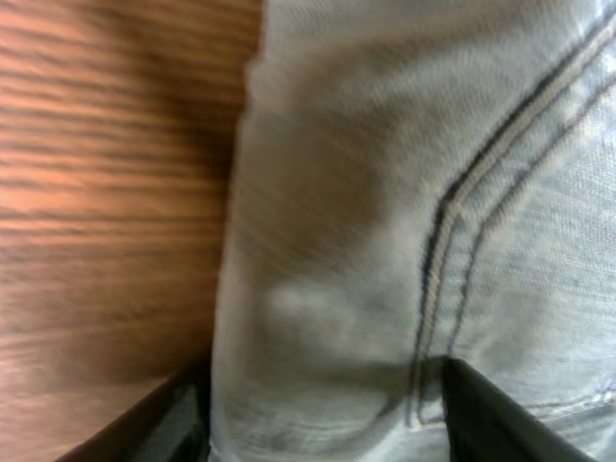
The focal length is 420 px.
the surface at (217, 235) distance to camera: 93 mm
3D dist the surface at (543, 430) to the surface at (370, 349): 43 mm
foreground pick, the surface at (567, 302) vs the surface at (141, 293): The surface at (141, 293)
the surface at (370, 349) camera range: 99 mm
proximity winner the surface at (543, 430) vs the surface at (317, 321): The surface at (543, 430)
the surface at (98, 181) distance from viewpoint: 79 mm
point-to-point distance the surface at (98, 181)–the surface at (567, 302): 133 mm
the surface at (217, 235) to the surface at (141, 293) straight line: 20 mm
